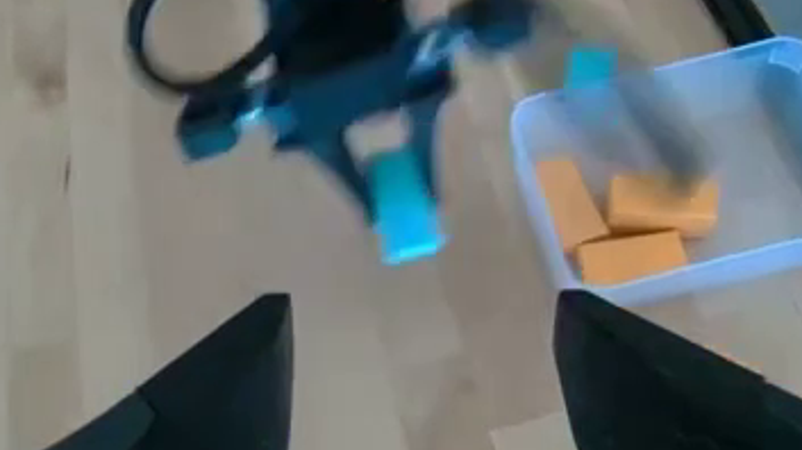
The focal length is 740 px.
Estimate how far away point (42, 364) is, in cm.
47.2
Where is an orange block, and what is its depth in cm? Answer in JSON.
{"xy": [578, 219], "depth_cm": 46.1}
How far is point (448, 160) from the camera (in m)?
0.508
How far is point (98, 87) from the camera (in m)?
0.568
